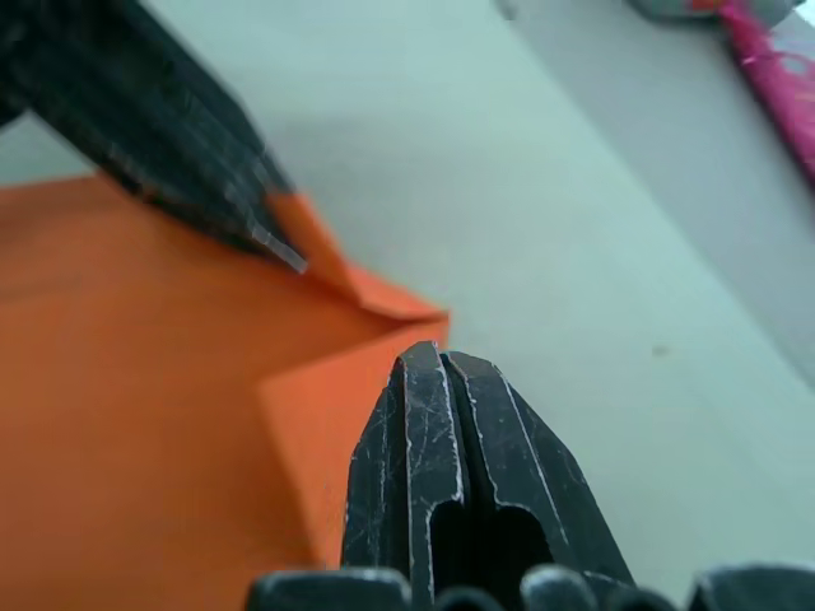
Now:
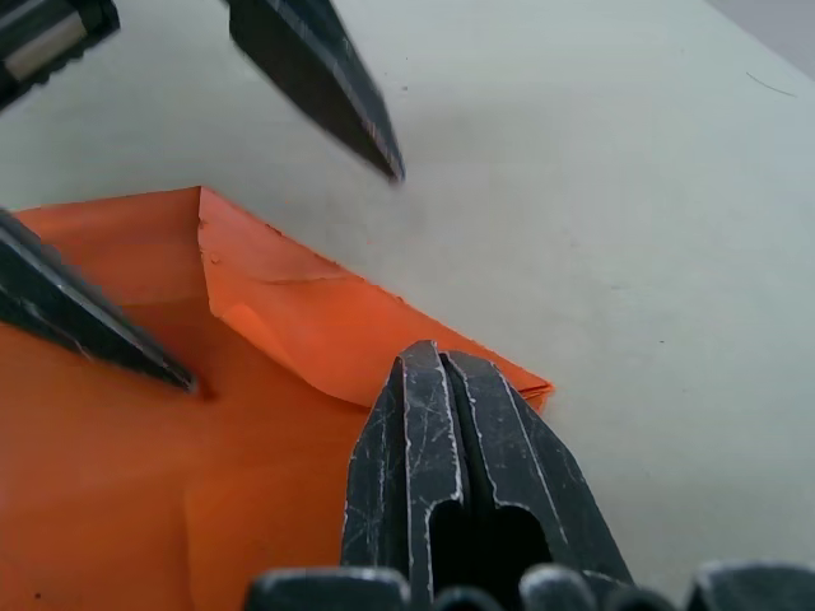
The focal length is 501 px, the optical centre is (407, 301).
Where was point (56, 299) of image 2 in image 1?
moved
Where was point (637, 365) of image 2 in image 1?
hidden
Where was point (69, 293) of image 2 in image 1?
moved
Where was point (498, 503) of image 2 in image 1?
on the gripper
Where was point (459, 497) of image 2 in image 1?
on the gripper
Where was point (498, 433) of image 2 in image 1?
on the gripper
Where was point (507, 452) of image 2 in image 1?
on the gripper
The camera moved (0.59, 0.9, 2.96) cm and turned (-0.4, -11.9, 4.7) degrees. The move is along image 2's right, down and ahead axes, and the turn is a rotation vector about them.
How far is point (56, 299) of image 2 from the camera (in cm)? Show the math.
Same point in image 1: it moved, so can't triangulate
Estimated depth ≈ 8.8 cm
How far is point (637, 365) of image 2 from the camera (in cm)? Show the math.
Same point in image 1: hidden, so can't triangulate
Estimated depth ≈ 12.2 cm
